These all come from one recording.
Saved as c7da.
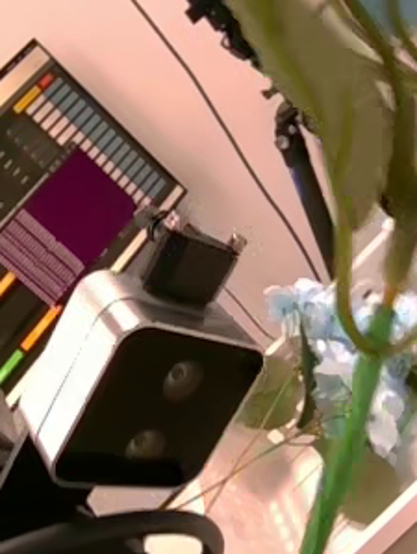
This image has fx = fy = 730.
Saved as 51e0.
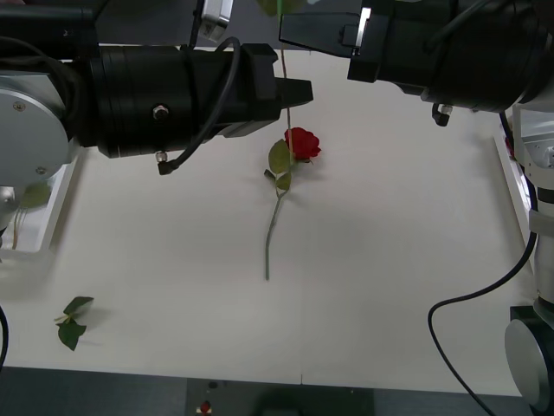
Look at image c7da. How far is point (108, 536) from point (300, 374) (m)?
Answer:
About 0.66 meters.
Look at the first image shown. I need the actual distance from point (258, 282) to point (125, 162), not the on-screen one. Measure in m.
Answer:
About 0.62 meters.
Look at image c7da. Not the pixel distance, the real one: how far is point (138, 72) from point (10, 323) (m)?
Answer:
About 0.86 meters.
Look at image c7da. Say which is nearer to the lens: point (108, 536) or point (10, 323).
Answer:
Point (108, 536).
